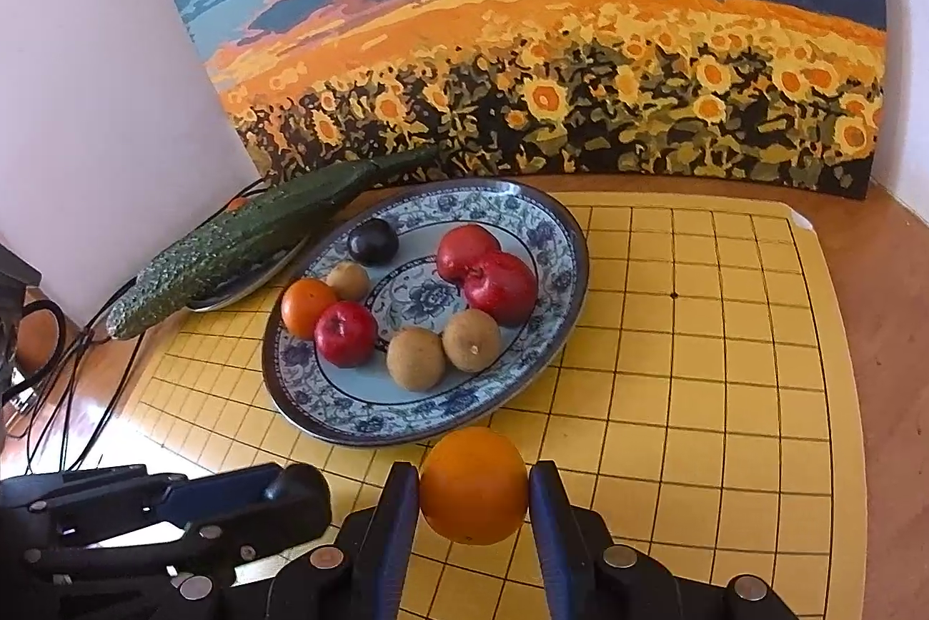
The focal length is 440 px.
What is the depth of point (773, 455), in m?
0.134
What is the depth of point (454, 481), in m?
0.113
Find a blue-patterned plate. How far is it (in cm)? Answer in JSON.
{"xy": [338, 405], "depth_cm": 19.5}
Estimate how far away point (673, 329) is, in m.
0.178
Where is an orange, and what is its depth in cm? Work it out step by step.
Location: (473, 479)
Edge pixels: (473, 427), (473, 544)
Size in pixels = 544 - 427 = 117 px
Physical size ≈ 3.3 cm
Distance = focal length * physical size / size in pixels = 440 * 3.3 / 117 = 12.4 cm
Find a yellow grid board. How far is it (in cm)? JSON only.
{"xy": [695, 411], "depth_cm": 15.5}
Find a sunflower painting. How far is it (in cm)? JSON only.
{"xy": [655, 27], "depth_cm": 17.3}
